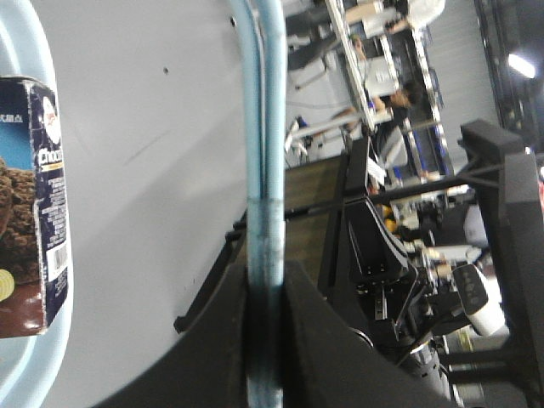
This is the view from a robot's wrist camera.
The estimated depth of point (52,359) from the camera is 21.3 centimeters.
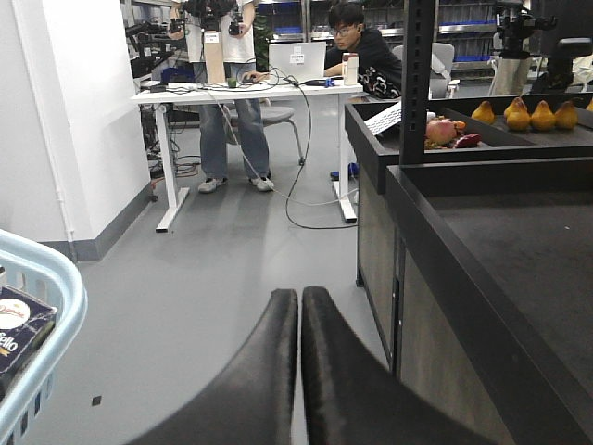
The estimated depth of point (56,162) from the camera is 209.7 centimeters.
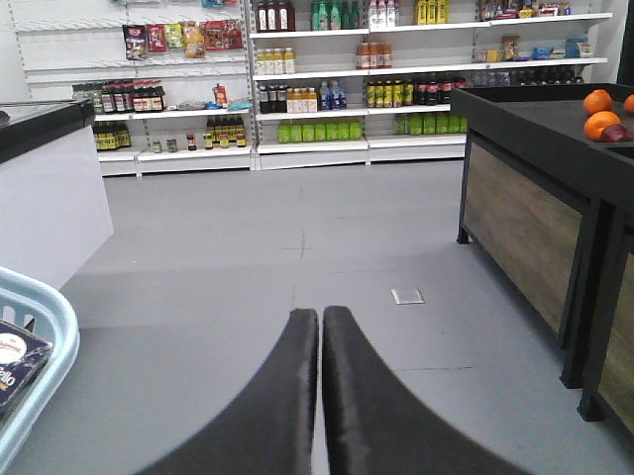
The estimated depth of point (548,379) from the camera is 148.6 centimeters.
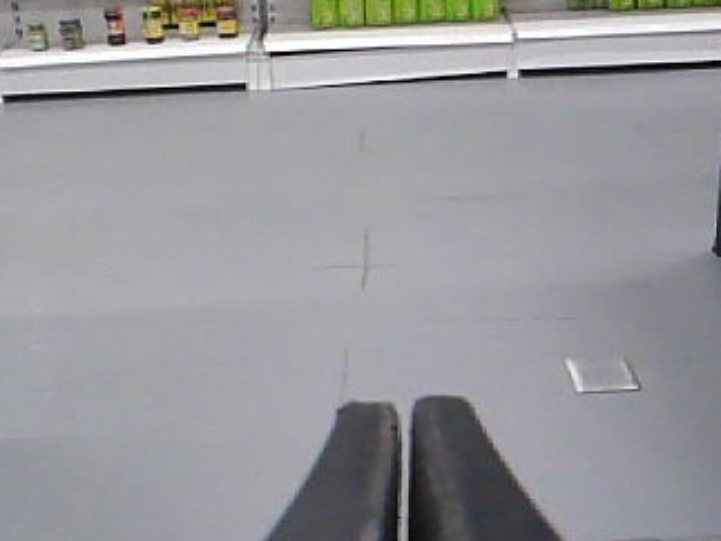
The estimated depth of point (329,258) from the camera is 253.8 centimeters.
